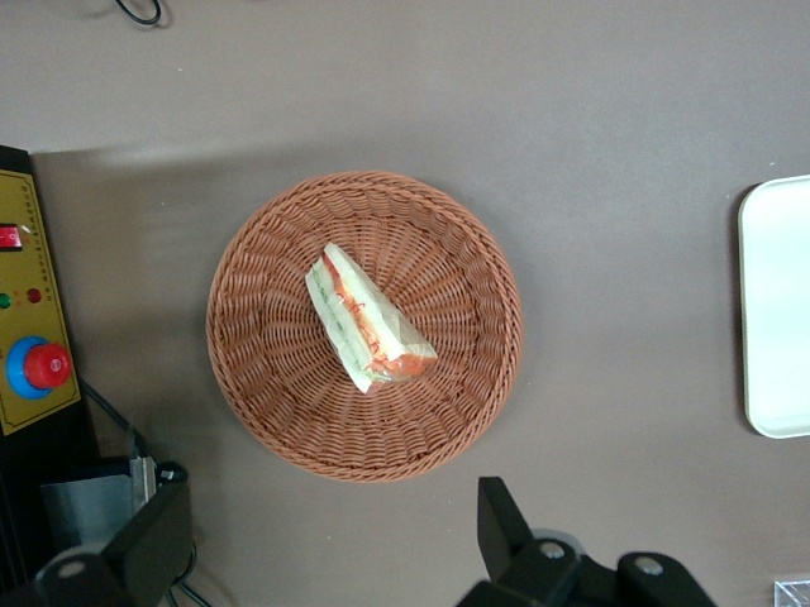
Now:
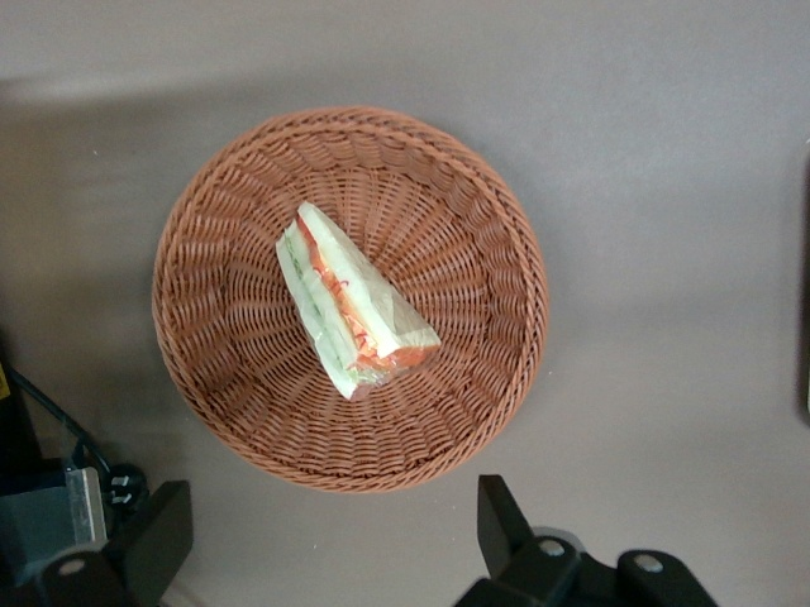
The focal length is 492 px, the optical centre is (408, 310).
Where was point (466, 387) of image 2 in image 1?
[458, 394]
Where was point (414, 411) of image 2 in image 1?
[415, 415]
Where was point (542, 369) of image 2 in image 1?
[521, 380]
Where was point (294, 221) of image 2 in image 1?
[320, 258]
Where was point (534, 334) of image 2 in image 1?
[512, 348]
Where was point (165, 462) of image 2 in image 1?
[203, 459]
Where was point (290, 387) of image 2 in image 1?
[312, 394]
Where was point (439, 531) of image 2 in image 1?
[437, 523]
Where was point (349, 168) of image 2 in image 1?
[365, 217]
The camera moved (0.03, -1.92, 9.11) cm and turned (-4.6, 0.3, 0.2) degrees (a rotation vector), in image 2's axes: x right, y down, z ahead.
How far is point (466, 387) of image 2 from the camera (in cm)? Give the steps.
Match in image 1: (458, 394)
Lens distortion: small
Corrected for the turn = (458, 394) rotated by (4.6, -0.3, -0.2) degrees = (455, 354)
Disparity in y = 354 - 387 = -33 px
Pixels from centre = 354 - 310 = 44 px
Depth = (focal length × move down - pixels from centre × move ahead) / disparity = (492 × (-1.92) - 44 × 9.11) / (-33) = (-944.64 - 400.84) / (-33) = -1345.48 / (-33) = 40.8 cm
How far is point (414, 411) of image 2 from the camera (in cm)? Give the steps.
Match in image 1: (415, 415)
Lens distortion: small
Corrected for the turn = (415, 415) rotated by (4.6, -0.3, -0.2) degrees = (413, 374)
Disparity in y = 374 - 411 = -37 px
Pixels from centre = 374 - 310 = 64 px
Depth = (focal length × move down - pixels from centre × move ahead) / disparity = (492 × (-1.92) - 64 × 9.11) / (-37) = (-944.64 - 583.04) / (-37) = -1527.68 / (-37) = 41.3 cm
